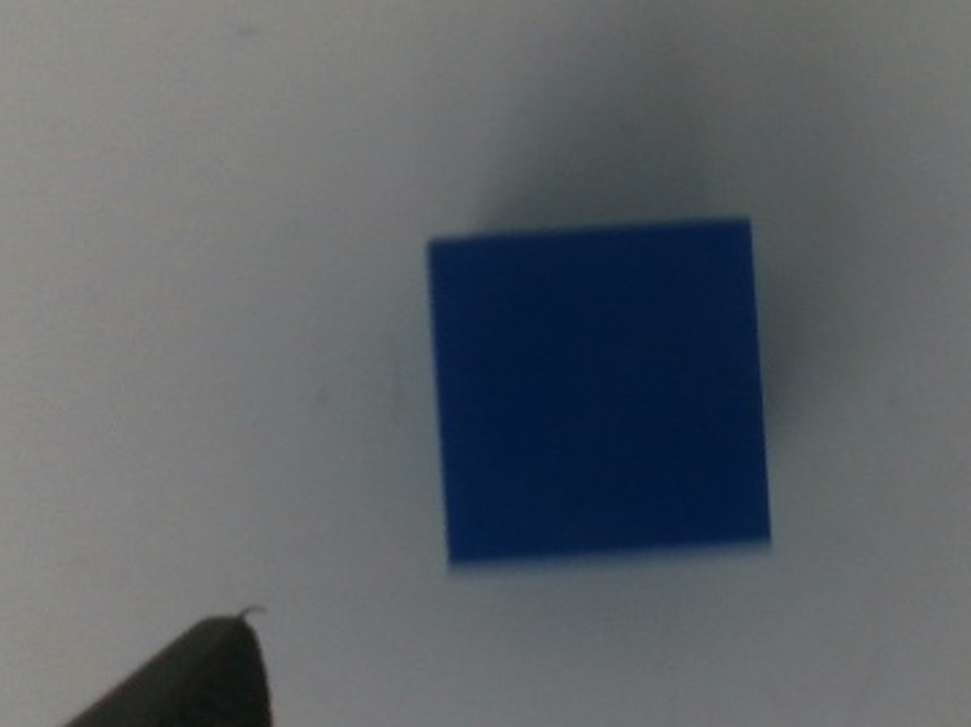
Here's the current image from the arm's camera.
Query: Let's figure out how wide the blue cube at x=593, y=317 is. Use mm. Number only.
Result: 51
